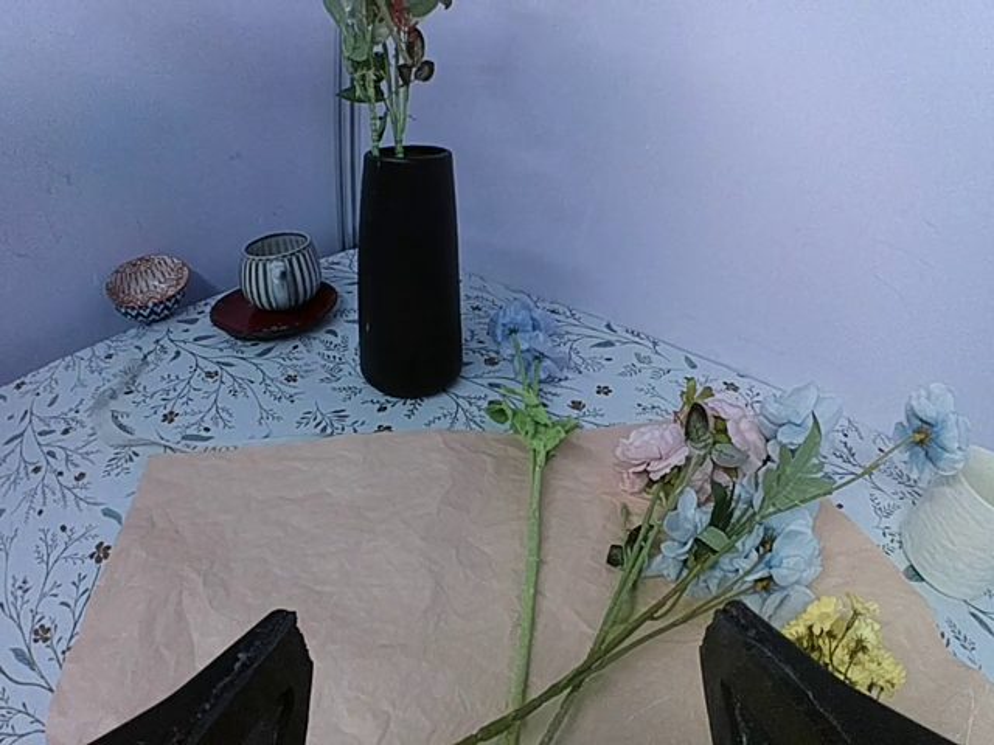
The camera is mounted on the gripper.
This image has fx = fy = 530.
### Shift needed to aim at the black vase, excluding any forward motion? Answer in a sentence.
Lining up the fingers on the black vase means moving them 69 mm left and 14 mm up.

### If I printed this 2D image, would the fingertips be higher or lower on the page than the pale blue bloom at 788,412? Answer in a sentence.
The fingertips are lower in the 2D image.

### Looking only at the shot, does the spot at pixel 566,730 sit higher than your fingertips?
No.

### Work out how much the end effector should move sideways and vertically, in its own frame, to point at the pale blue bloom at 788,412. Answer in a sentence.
To center the pale blue bloom at 788,412 on the tool axis, the gripper moves 205 mm right and 84 mm down.

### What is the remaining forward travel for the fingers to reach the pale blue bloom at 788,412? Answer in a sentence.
Along the tool axis, the pale blue bloom at 788,412 sits beyond the tool tip by 229 mm.

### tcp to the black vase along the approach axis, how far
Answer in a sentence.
Along the gripper's pointing direction, the black vase lies ahead of the fingertips by 343 mm.

